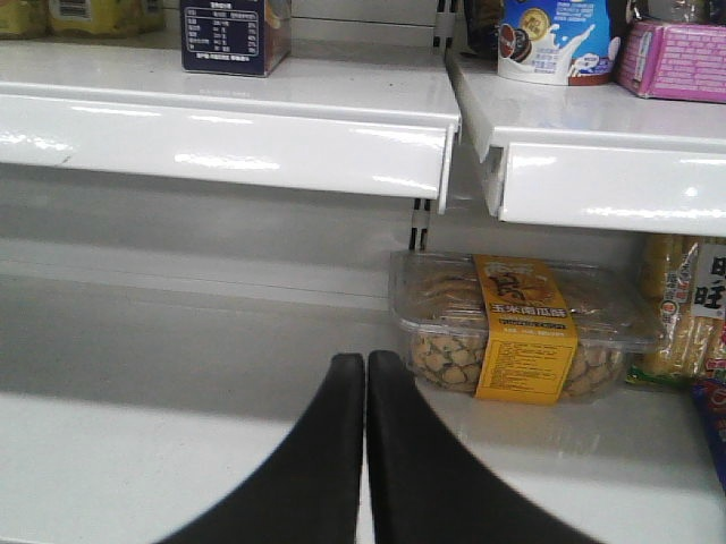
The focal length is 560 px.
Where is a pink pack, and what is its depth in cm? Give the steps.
Pixel: (674, 56)
Opposite edges: (671, 99), (676, 24)
Apparent size = sqrt((676 - 671)^2 + (99 - 24)^2) = 75 px
Real size: about 3.5 cm
Depth = focal length * real size / apparent size = 560 * 3.5 / 75 = 26.1 cm
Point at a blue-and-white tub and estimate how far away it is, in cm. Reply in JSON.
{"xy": [549, 39], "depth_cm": 30.8}
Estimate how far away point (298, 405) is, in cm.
50.3
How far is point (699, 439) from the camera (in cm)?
48.3
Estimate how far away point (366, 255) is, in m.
0.629
